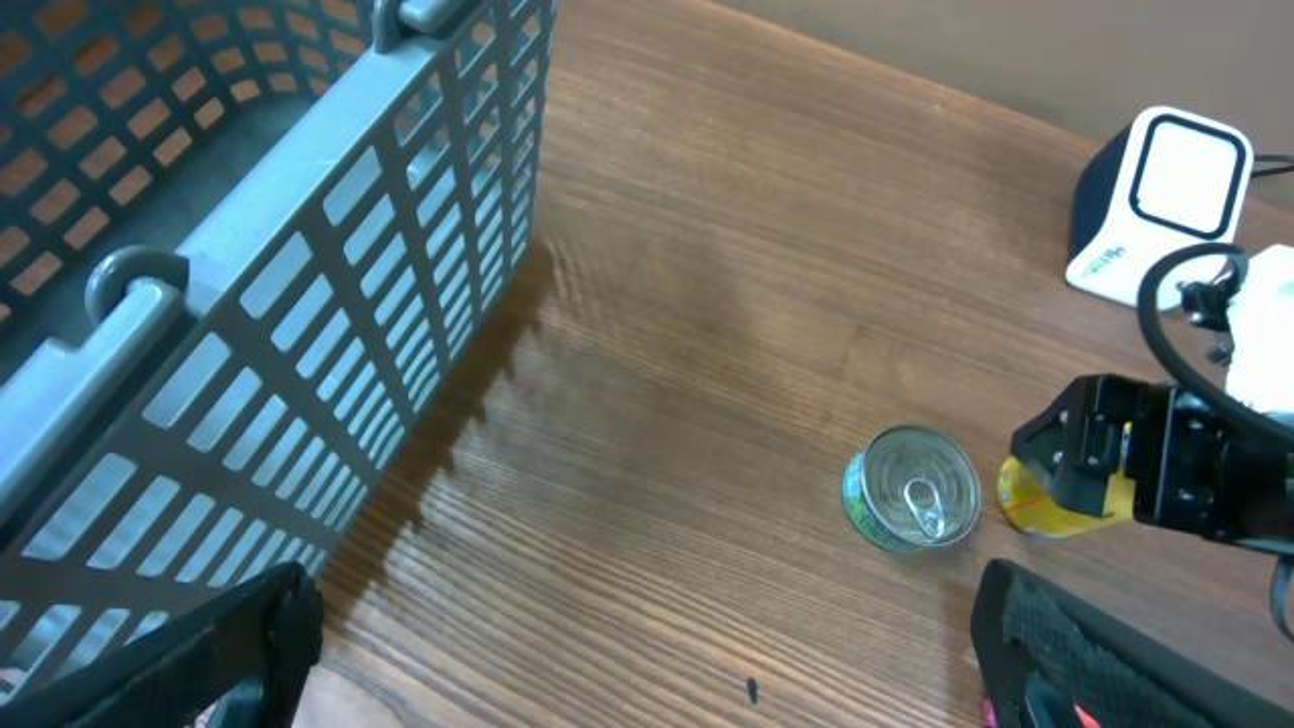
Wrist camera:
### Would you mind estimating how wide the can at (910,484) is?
0.080 m

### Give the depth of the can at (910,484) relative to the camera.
0.395 m

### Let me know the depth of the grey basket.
0.151 m

